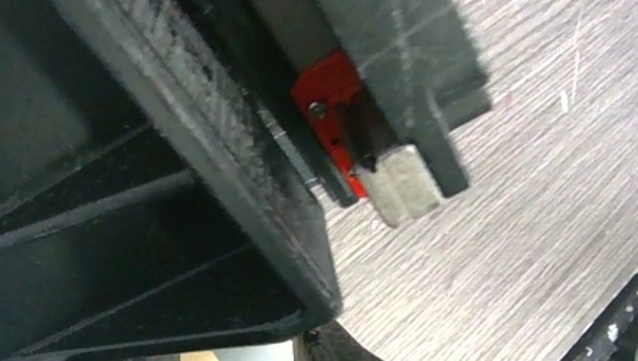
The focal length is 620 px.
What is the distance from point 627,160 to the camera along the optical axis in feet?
0.975

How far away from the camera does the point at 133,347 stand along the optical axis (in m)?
0.082

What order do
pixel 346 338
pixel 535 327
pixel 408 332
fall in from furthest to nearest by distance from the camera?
1. pixel 535 327
2. pixel 408 332
3. pixel 346 338

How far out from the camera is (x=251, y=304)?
0.248ft

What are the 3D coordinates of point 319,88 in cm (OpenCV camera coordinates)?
(0.0, -1.0, 7.0)

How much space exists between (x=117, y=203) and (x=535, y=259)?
220 millimetres

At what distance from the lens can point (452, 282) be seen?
22.9 centimetres

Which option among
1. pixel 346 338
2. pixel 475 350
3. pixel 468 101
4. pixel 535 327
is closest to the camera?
pixel 468 101

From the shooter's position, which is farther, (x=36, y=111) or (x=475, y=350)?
(x=475, y=350)

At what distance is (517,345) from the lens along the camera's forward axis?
0.829 feet

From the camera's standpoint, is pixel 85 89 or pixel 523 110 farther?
pixel 523 110

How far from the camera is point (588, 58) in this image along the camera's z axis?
0.276m

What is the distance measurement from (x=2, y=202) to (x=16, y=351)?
0.029 m

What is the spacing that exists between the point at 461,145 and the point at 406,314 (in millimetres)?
63

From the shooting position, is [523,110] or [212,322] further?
[523,110]

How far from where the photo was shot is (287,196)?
0.231 ft

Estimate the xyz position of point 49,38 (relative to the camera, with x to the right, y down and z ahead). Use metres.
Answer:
(-0.028, -0.015, 0.064)

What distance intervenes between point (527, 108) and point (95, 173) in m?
0.211

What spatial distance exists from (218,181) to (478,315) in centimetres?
19.8

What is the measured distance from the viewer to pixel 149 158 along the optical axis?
6.8cm

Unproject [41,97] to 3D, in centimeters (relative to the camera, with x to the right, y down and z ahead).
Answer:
(-3.1, -0.9, 6.8)

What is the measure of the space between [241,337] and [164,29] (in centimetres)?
3.8

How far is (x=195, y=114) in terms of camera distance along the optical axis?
0.058 m
